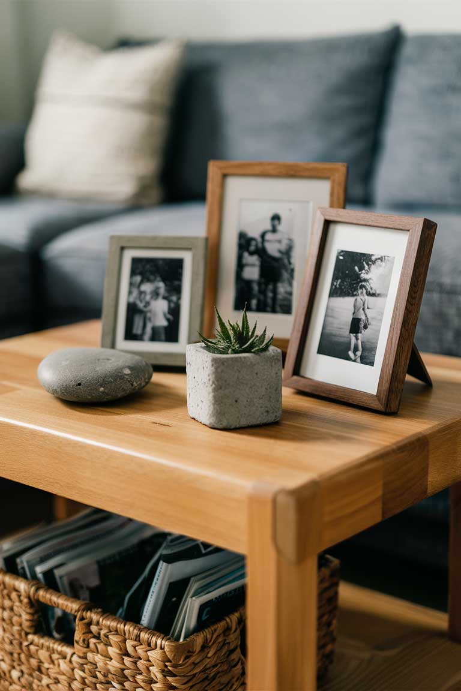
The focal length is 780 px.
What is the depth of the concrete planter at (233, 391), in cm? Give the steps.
Edges: (186, 386), (282, 386)
Actual size ≈ 9.7 cm
Apparent size = 282 - 186 = 96 px
Depth = focal length · actual size / apparent size = 780 · 9.7 / 96 = 78.8 cm
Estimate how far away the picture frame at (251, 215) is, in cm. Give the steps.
Edges: (283, 162), (283, 353)
Actual size ≈ 26.2 cm
Apparent size = 353 - 162 = 191 px
Depth = focal length · actual size / apparent size = 780 · 26.2 / 191 = 107.0 cm
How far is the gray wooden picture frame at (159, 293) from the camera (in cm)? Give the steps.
Edges: (153, 235), (153, 366)
Actual size ≈ 17.7 cm
Apparent size = 366 - 235 = 131 px
Depth = focal length · actual size / apparent size = 780 · 17.7 / 131 = 105.4 cm
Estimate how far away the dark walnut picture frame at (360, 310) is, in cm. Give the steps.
Edges: (359, 210), (359, 407)
Actual size ≈ 21.0 cm
Apparent size = 407 - 210 = 197 px
Depth = focal length · actual size / apparent size = 780 · 21.0 / 197 = 83.1 cm
